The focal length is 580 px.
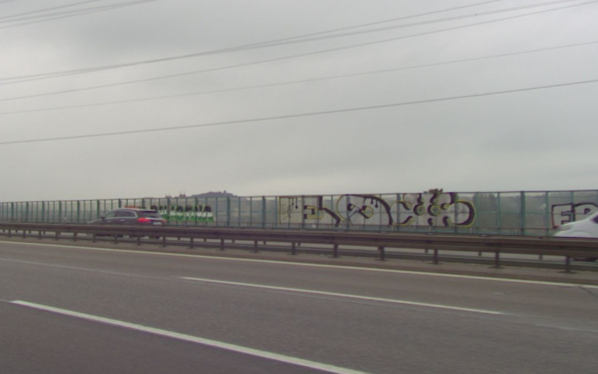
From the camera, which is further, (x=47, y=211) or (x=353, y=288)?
(x=47, y=211)

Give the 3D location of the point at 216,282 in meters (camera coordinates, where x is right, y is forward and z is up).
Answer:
(-1.68, 11.68, -1.88)

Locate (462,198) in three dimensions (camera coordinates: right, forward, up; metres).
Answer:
(8.97, 34.31, -0.66)

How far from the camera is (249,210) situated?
141 feet

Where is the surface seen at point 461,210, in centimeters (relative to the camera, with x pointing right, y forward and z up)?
(891, 3424, -130)

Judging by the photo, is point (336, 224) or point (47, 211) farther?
point (47, 211)

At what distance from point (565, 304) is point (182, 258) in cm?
1096

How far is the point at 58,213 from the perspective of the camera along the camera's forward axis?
57390 mm

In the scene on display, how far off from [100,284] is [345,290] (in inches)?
192

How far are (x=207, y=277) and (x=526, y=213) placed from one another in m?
24.1

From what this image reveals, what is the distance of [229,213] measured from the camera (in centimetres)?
4420

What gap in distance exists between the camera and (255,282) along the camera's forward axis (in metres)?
11.9

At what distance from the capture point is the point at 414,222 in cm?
3574

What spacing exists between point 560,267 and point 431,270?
2.53 meters

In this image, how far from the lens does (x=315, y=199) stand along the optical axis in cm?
3960

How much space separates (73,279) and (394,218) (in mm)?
26553

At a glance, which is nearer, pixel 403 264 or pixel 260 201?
pixel 403 264

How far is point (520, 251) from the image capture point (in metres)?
12.7

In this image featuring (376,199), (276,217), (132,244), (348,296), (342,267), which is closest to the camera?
(348,296)

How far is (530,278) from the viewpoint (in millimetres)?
12212

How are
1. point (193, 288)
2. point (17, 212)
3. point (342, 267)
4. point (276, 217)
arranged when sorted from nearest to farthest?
point (193, 288)
point (342, 267)
point (276, 217)
point (17, 212)

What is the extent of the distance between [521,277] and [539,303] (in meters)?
2.91

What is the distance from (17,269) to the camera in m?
14.0
